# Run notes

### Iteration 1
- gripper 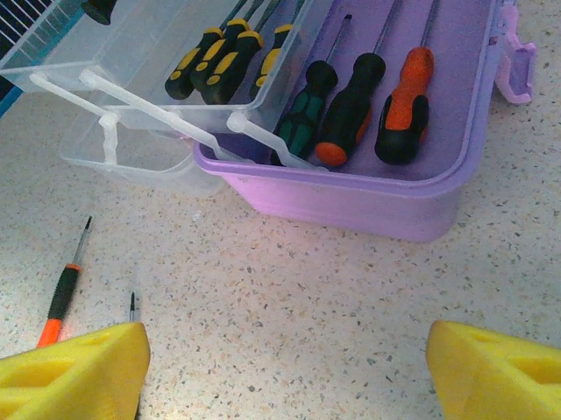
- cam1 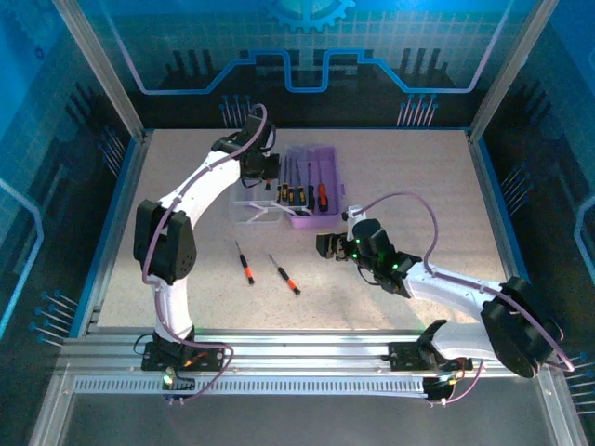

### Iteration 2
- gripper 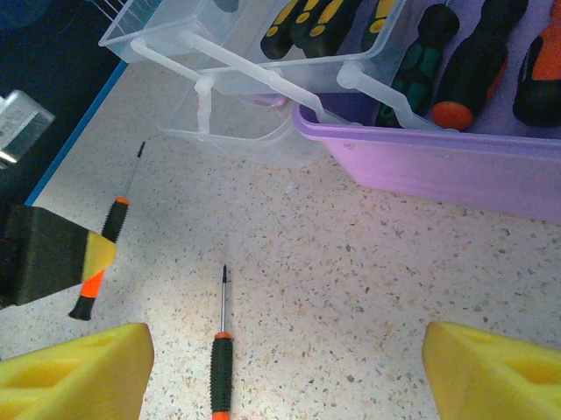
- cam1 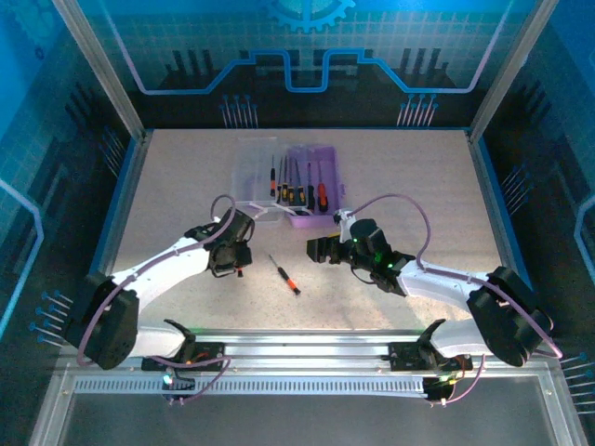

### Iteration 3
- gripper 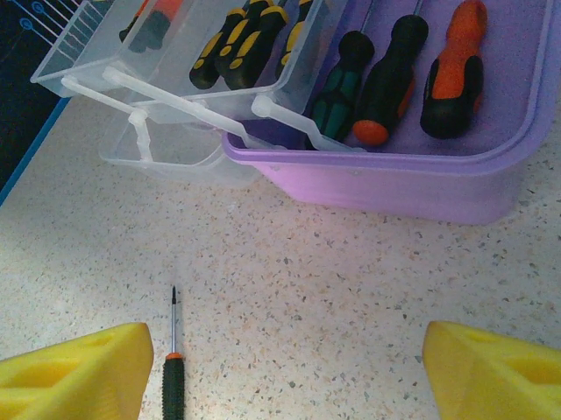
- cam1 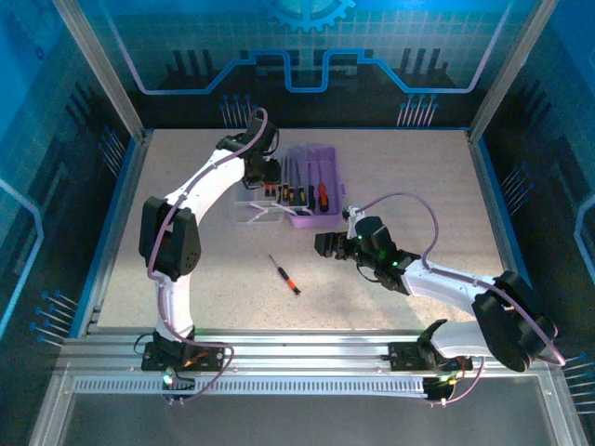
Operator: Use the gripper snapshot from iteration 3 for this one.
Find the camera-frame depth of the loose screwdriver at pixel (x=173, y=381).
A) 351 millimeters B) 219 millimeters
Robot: B)
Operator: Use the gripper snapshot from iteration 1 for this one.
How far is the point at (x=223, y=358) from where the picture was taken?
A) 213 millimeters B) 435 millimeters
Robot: A)
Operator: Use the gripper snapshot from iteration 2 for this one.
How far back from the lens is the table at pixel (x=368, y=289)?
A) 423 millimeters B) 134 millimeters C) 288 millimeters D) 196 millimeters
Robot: D)
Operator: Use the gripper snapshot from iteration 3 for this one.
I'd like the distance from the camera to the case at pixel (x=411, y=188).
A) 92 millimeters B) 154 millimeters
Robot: B)
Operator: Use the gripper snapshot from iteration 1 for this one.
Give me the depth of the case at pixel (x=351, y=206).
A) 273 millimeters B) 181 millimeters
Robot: B)
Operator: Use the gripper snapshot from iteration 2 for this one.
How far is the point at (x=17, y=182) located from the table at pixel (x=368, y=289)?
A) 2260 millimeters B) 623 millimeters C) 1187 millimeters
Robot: B)
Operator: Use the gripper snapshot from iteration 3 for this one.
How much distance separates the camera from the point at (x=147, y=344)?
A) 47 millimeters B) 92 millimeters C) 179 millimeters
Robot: B)
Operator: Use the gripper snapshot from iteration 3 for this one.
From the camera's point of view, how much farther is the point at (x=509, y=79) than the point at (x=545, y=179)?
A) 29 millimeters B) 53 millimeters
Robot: A)
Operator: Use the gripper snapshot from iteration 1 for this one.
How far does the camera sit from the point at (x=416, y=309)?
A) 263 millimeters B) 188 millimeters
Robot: B)
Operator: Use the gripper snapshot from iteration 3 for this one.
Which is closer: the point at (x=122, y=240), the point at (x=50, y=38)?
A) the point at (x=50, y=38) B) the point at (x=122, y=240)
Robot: B)
